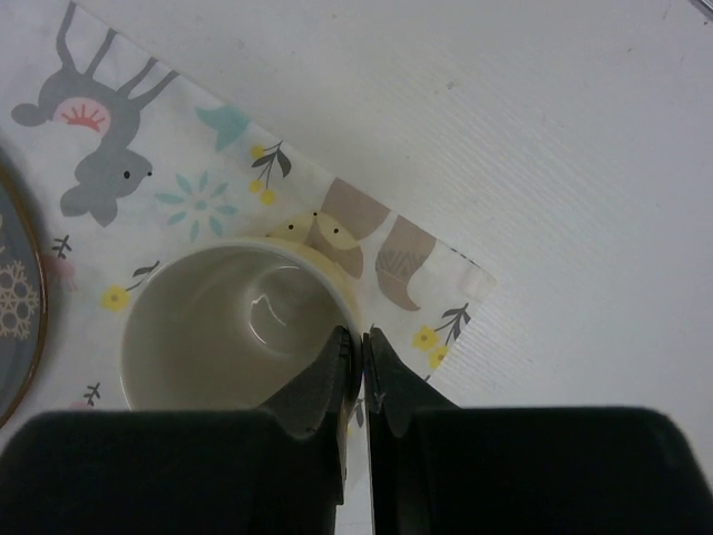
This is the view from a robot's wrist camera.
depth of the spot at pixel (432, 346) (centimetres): 25
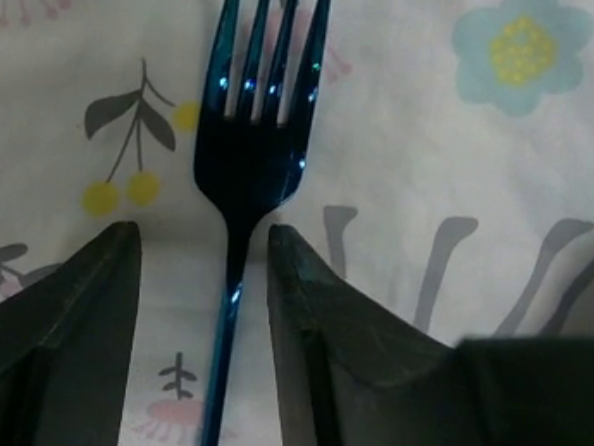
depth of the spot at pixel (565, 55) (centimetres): 13
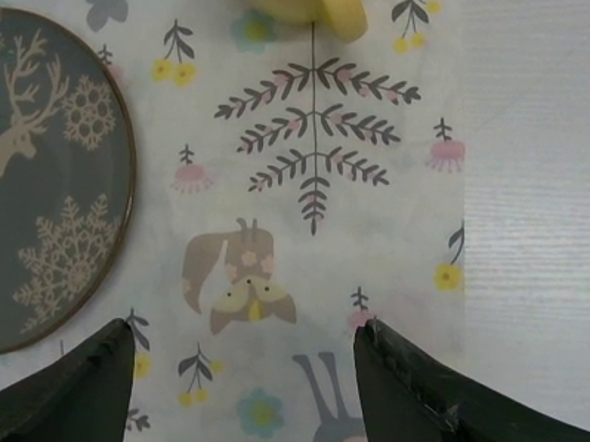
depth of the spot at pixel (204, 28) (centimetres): 34
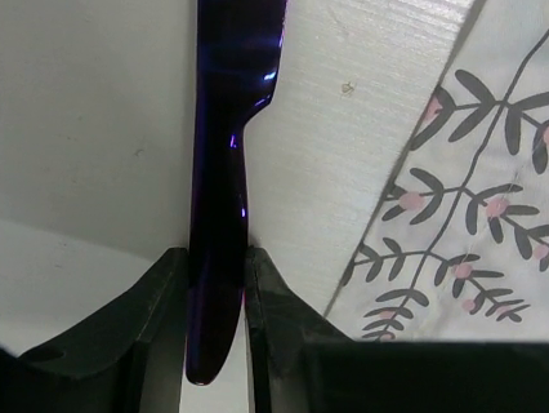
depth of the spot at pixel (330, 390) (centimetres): 3
